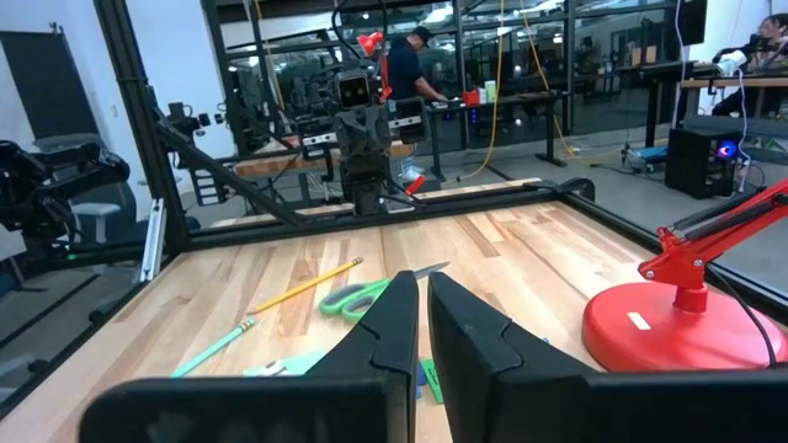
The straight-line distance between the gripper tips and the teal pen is 394 mm.
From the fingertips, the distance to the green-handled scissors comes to 385 mm.
